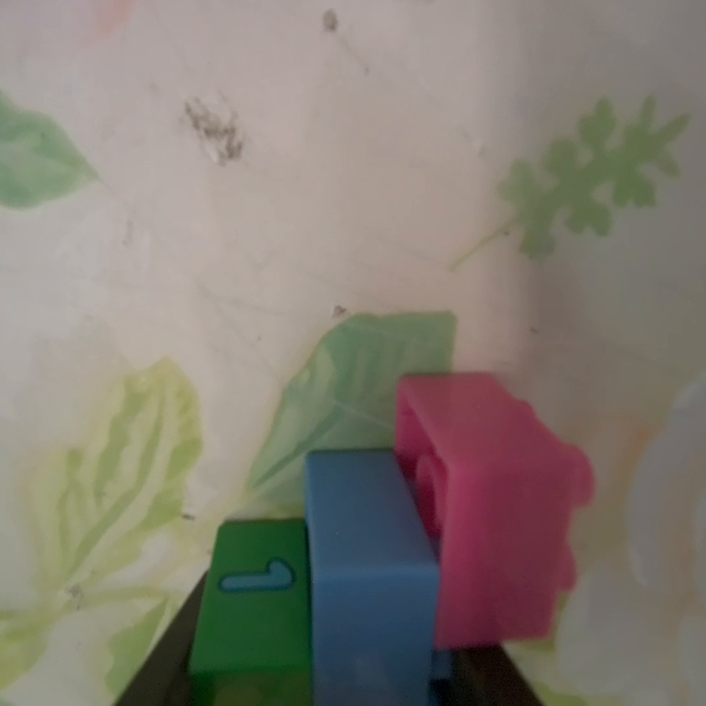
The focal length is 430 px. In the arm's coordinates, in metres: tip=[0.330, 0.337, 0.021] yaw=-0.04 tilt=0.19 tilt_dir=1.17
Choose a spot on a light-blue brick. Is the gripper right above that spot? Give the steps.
Light-blue brick: pixel (368, 567)
Spot straight below the gripper: (325, 543)
Offset right in the image ≈ 0.005 m
Offset up in the image ≈ 0.026 m (measured in the arm's xy plane; from this camera angle, the point appears below the landing spot)
Image right, in the arm's axes = (cos(yaw), sin(yaw)) = (cos(-0.04), sin(-0.04)) = (0.999, -0.040)
Image up, in the arm's axes = (-sin(yaw), cos(yaw)) = (0.040, 0.999)
Move = offset right * image right + offset up * image up = 0.005 * (0.999, -0.040) + 0.026 * (0.040, 0.999) = (0.006, 0.026) m
Target = tip + move = (0.330, 0.337) + (0.006, 0.026) = (0.336, 0.363) m
Distance to move = sqrt(0.006^2 + 0.026^2) = 0.027 m
Lined up (within 0.02 m)? 0.027 >= 0.02, so no
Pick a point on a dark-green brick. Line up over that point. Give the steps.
Dark-green brick: pixel (254, 595)
Spot straight below the gripper: (325, 543)
Offset right in the image ≈ -0.013 m
Offset up in the image ≈ 0.011 m (measured in the arm's xy plane; from this camera angle, the point appears below the landing spot)
Image right, in the arm's axes = (cos(yaw), sin(yaw)) = (cos(-0.04), sin(-0.04)) = (0.999, -0.040)
Image up, in the arm's axes = (-sin(yaw), cos(yaw)) = (0.040, 0.999)
Move = offset right * image right + offset up * image up = -0.013 * (0.999, -0.040) + 0.011 * (0.040, 0.999) = (-0.013, 0.012) m
Target = tip + move = (0.330, 0.337) + (-0.013, 0.012) = (0.317, 0.349) m
Distance to move = sqrt((-0.013)^2 + 0.012^2) = 0.018 m
Lined up before the move (within 0.02 m)? 0.018 < 0.02, so yes
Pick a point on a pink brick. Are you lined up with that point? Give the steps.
Pink brick: pixel (488, 509)
Spot straight below the gripper: (325, 543)
Offset right in the image ≈ 0.023 m
Offset up in the image ≈ 0.034 m
Image right, in the arm's axes = (cos(yaw), sin(yaw)) = (cos(-0.04), sin(-0.04)) = (0.999, -0.040)
Image up, in the arm's axes = (-sin(yaw), cos(yaw)) = (0.040, 0.999)
Move = offset right * image right + offset up * image up = 0.023 * (0.999, -0.040) + 0.034 * (0.040, 0.999) = (0.024, 0.033) m
Target = tip + move = (0.330, 0.337) + (0.024, 0.033) = (0.354, 0.370) m
Distance to move = sqrt(0.024^2 + 0.033^2) = 0.041 m
Lined up (within 0.02 m)? 0.041 >= 0.02, so no
